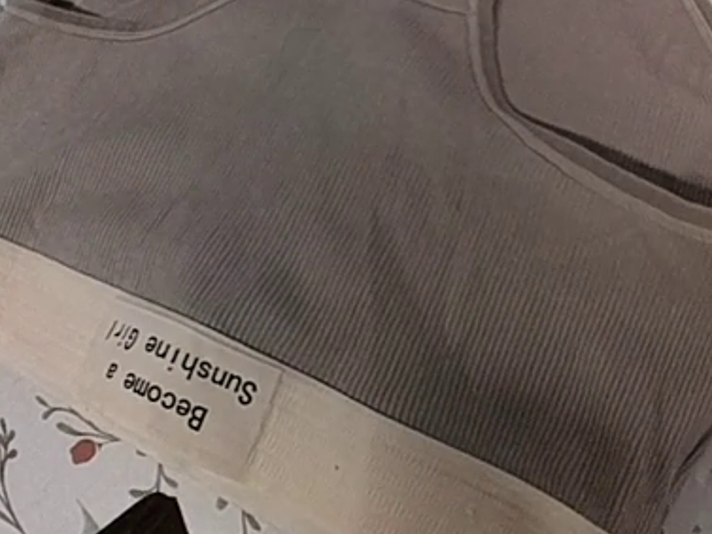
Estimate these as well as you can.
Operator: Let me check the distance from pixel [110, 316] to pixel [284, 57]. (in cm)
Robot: Straight line: 10.1 cm.
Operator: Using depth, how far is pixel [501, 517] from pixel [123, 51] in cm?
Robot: Best guess: 20.0 cm.
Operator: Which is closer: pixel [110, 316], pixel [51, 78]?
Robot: Pretty sure it's pixel [110, 316].
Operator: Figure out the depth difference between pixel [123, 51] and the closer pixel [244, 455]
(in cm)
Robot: My estimate is 4.5 cm.
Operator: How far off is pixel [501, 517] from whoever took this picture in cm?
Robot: 15.6 cm.
